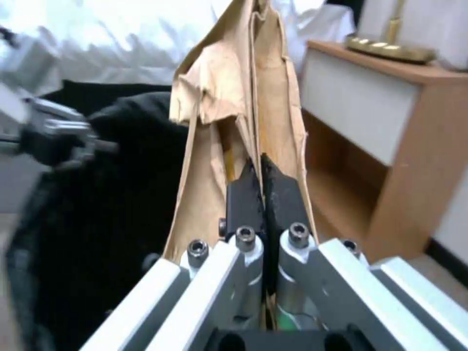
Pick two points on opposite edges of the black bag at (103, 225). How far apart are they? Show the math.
Real span ≈ 16.4 cm
Edges: (42, 175), (144, 259)
Span in pixels = √((144 - 42)² + (259 - 175)²) = 132 px
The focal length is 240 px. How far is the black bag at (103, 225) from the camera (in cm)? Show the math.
Depth = focal length · real span / span in pixels = 240 · 16.4 / 132 = 29.8 cm
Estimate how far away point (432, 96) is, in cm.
51.3
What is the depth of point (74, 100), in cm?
65.6
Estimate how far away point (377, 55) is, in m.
0.620
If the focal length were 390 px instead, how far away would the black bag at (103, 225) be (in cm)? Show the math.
Depth = focal length · real span / span in pixels = 390 · 16.4 / 132 = 48.5 cm
